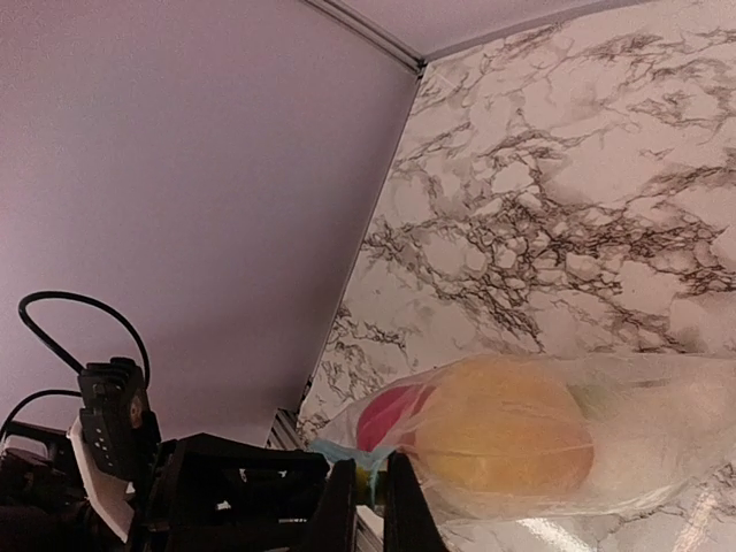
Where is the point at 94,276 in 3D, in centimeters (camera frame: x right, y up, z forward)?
(-40.3, -0.6, 51.2)

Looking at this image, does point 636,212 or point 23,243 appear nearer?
point 636,212

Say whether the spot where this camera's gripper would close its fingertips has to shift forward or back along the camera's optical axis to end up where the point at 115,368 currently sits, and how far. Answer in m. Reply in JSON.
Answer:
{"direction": "forward", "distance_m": 0.056}

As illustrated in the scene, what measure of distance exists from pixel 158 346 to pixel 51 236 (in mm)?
246

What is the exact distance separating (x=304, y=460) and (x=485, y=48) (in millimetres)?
597

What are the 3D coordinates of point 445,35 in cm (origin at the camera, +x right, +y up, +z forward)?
(15.2, 42.0, 60.4)

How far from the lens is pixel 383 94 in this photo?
71.4cm

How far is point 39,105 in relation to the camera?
1.384 feet

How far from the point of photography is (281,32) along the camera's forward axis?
1.962 feet

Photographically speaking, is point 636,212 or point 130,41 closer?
point 636,212

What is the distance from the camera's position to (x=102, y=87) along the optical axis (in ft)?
1.545

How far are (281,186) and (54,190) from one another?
0.371m

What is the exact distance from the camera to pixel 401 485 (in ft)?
0.248

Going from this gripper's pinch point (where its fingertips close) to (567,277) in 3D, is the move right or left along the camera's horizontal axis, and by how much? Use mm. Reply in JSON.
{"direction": "right", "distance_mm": 191}

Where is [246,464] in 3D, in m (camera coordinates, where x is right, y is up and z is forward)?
(-0.063, -0.106, 0.197)

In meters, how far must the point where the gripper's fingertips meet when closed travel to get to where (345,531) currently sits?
0.032

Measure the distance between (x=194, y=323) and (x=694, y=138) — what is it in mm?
691

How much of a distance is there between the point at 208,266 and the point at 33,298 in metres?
0.296

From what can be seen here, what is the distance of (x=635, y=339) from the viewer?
0.262m

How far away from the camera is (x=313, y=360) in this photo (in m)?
0.720

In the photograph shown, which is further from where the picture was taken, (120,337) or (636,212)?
(120,337)

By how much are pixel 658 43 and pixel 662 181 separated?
0.556 ft

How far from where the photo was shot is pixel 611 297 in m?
0.291

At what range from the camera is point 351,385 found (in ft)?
1.826

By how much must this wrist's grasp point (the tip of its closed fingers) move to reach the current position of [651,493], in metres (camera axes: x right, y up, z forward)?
(0.204, -0.105, 0.103)

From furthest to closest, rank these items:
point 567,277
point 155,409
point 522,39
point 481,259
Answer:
1. point 155,409
2. point 522,39
3. point 481,259
4. point 567,277

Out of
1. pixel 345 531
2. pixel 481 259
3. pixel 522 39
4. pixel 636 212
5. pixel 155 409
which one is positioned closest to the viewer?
pixel 345 531
